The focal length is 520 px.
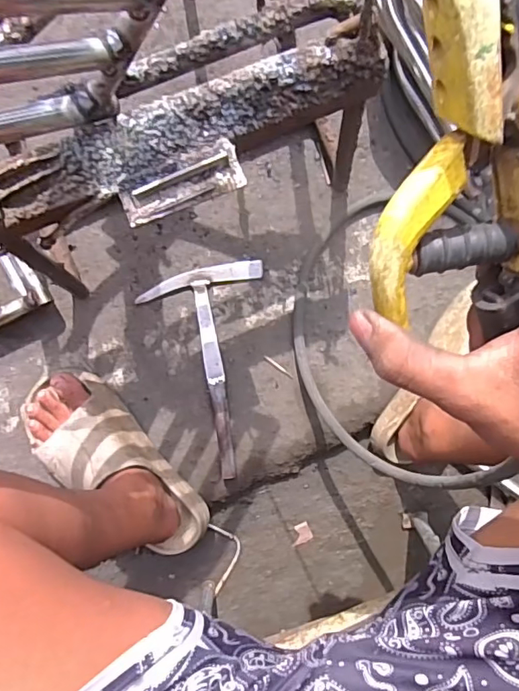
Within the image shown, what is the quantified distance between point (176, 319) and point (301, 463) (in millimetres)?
278

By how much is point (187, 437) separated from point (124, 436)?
0.093m

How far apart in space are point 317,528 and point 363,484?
0.102 metres

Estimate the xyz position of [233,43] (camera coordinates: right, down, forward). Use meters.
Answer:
(-0.020, -0.257, 0.481)

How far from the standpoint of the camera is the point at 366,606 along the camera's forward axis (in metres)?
0.525

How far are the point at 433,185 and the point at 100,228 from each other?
0.603 metres

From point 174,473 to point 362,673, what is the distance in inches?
15.99

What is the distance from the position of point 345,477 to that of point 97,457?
0.369 m

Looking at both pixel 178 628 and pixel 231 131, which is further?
pixel 231 131

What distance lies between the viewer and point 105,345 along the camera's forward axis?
0.730m

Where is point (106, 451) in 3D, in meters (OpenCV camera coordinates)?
(-0.187, 0.133, 0.654)

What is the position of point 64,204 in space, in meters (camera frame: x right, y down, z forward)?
(-0.167, -0.120, 0.484)

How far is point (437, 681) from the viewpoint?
35.1 cm

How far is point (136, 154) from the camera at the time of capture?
47.7cm

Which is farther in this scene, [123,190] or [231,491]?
[231,491]

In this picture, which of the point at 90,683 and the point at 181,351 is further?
the point at 181,351

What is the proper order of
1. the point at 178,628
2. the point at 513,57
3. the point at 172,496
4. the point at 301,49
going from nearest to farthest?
the point at 513,57 → the point at 178,628 → the point at 301,49 → the point at 172,496

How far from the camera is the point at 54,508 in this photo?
410mm

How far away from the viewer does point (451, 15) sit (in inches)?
6.45

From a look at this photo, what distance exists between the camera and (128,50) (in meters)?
0.399

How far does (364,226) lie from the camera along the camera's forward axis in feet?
2.386

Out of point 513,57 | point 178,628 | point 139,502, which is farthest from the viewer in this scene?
point 139,502

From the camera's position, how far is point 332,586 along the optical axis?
0.803 m
